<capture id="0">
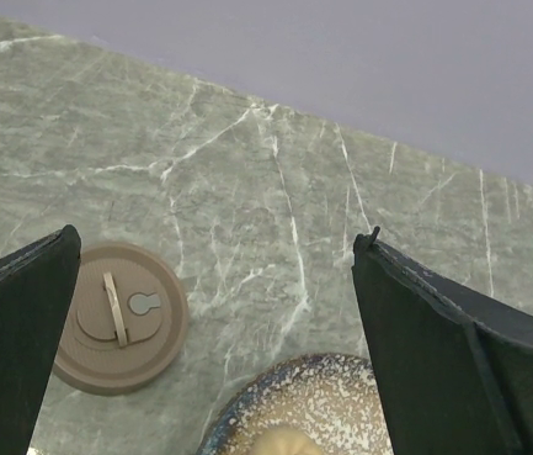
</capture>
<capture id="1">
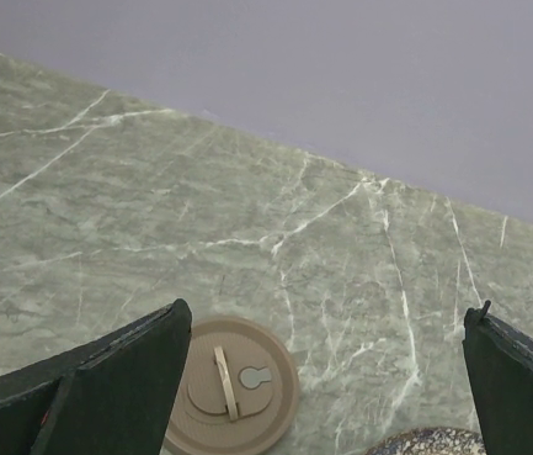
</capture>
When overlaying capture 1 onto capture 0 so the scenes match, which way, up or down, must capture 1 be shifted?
up

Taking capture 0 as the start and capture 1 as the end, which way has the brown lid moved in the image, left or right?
right

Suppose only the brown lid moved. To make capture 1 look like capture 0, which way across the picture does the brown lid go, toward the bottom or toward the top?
toward the top

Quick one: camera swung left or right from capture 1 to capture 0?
right

